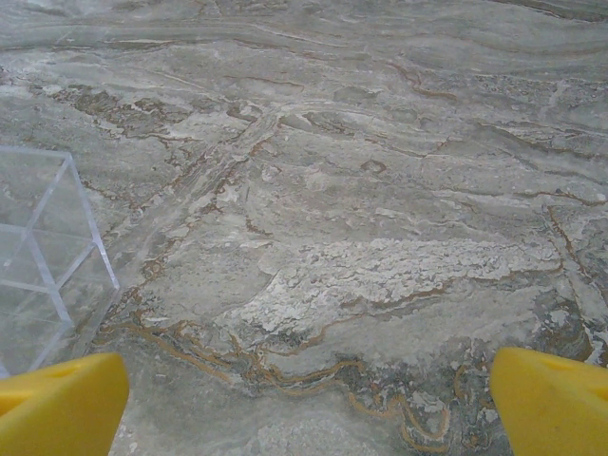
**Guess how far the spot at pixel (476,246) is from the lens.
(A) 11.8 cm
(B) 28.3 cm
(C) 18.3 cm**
(C) 18.3 cm

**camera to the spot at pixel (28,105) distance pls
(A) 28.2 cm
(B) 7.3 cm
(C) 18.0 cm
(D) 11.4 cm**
(A) 28.2 cm

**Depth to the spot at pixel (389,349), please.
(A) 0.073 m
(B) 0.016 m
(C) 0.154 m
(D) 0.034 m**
(C) 0.154 m

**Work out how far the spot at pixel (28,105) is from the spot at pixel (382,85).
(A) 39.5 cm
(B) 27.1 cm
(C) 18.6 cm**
(B) 27.1 cm

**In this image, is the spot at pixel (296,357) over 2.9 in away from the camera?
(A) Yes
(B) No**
(A) Yes

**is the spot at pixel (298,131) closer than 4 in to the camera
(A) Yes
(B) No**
(B) No

